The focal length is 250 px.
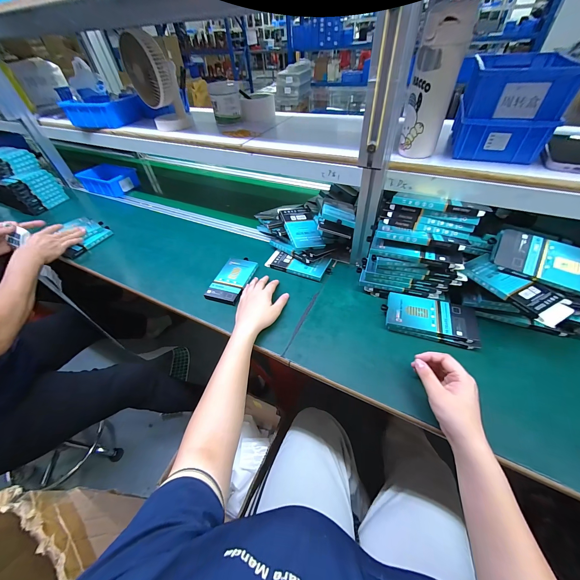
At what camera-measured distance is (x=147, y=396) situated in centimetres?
83.8

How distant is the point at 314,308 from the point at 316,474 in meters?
0.364

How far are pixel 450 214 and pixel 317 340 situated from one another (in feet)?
1.065

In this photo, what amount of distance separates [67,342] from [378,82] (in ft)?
3.753

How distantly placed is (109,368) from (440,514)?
36.93 inches

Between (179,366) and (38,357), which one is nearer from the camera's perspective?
(38,357)

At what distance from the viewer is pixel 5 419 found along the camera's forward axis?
62.0cm

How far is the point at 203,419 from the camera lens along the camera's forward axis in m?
0.384

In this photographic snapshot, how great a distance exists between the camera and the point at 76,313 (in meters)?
0.871

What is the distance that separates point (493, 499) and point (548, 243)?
41.3 cm

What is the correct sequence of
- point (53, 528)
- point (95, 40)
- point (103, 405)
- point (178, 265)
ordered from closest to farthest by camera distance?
point (53, 528) → point (178, 265) → point (103, 405) → point (95, 40)

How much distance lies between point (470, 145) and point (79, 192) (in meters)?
1.338

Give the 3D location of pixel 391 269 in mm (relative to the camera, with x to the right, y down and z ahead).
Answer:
(197, -40, 486)

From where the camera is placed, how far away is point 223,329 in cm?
52.7

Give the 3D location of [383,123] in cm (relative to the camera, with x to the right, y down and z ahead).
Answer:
(13.8, -24.4, 36.8)

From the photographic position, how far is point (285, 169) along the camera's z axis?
77.2 centimetres

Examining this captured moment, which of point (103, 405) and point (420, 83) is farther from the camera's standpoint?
point (103, 405)

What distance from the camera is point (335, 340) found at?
0.489 m

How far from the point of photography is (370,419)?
93.1cm

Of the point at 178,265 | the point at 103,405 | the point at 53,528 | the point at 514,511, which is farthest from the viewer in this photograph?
the point at 103,405

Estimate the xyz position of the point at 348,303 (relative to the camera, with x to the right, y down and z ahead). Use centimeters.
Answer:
(12.6, 2.9, 53.9)

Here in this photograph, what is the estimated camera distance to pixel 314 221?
63.4 cm

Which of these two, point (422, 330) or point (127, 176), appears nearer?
point (422, 330)
